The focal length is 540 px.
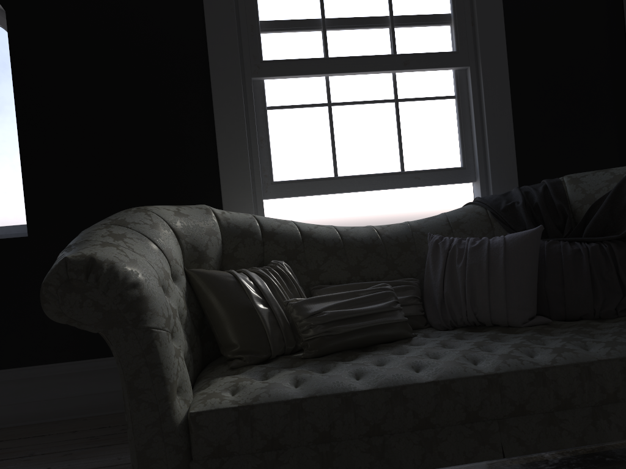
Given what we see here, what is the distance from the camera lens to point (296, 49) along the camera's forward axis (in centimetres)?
327

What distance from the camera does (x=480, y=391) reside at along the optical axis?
1.78 meters

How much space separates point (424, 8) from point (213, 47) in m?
1.33

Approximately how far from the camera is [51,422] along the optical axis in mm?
3122

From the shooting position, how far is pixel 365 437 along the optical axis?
1.75 meters

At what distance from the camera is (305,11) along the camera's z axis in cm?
328

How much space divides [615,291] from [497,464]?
6.32 ft

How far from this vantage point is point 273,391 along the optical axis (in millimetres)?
1761

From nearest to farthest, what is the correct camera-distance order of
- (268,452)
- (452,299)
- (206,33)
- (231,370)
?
(268,452)
(231,370)
(452,299)
(206,33)

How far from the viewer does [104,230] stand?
1963 millimetres

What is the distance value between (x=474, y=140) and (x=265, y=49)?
4.63 ft

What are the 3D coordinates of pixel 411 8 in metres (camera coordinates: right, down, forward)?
(0.61, -1.47, 3.37)

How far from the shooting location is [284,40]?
10.7 ft

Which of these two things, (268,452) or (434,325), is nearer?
(268,452)

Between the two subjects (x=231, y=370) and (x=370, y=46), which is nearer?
(x=231, y=370)

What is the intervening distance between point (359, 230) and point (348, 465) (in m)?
1.37

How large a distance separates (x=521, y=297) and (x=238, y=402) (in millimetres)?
1339

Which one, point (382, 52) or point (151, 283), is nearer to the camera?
point (151, 283)

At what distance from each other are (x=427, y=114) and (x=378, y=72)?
0.42 m

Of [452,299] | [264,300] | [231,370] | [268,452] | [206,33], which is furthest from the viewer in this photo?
[206,33]

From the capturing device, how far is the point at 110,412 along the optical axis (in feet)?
10.4

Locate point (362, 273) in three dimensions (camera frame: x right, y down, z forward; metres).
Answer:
(0.24, 0.14, 2.68)

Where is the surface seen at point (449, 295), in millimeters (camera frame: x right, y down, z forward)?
(619, 230, 2466)
